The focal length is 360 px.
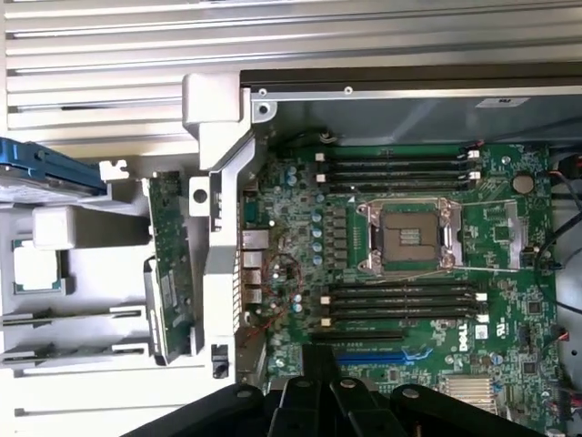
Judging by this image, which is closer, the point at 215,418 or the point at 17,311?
the point at 215,418

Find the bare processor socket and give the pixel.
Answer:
[409, 237]

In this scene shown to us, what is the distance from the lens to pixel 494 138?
0.340 metres

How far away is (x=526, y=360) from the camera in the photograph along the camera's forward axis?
1.145 feet

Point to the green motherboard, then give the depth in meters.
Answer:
(300, 265), 0.357 meters

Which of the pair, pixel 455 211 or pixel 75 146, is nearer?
pixel 455 211

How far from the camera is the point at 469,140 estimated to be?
344 mm

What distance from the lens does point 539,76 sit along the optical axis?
20.7 cm

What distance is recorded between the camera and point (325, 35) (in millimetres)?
376

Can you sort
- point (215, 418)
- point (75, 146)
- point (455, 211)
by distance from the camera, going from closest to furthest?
1. point (215, 418)
2. point (455, 211)
3. point (75, 146)

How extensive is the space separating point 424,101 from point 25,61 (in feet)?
1.365

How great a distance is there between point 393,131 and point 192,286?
0.239 metres

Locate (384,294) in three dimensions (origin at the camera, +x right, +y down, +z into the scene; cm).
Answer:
(9.2, 7.0, 35.2)

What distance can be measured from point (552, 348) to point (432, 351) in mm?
118

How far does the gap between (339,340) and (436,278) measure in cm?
11.3

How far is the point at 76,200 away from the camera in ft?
1.104

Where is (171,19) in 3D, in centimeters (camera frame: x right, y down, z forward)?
(-12.9, -22.0, 38.3)

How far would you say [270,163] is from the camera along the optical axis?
361mm

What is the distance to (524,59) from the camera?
0.363 meters

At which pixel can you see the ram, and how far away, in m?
(400, 167), 0.357 m
